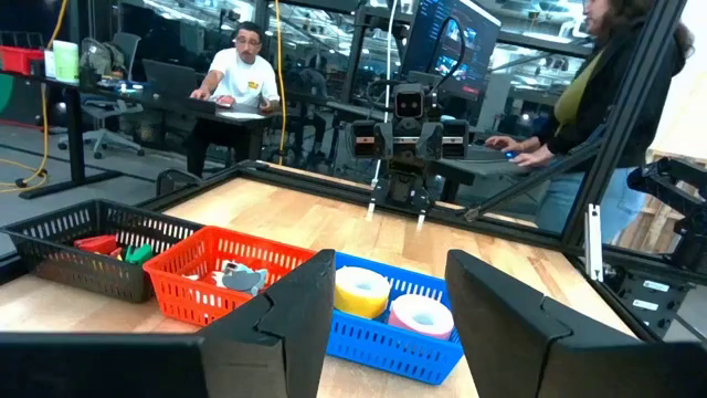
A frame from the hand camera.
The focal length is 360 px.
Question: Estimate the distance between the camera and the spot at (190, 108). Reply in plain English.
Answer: The depth at the spot at (190, 108) is 206.3 cm.

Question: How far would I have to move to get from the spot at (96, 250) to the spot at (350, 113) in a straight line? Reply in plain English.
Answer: The spot at (96, 250) and the spot at (350, 113) sit about 119.3 cm from each other.

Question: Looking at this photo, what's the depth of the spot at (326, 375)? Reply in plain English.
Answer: The picture puts the spot at (326, 375) at a depth of 31.6 cm.

